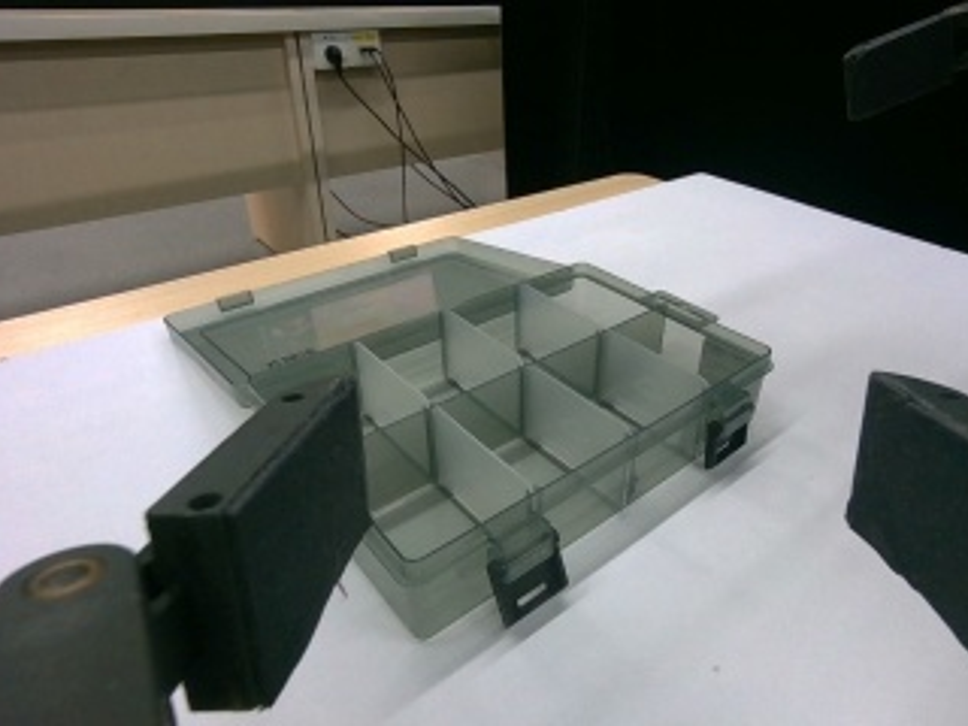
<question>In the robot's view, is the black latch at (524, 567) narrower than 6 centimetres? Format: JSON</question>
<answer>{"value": true}</answer>
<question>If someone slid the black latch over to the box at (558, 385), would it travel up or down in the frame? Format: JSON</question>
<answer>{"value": "up"}</answer>
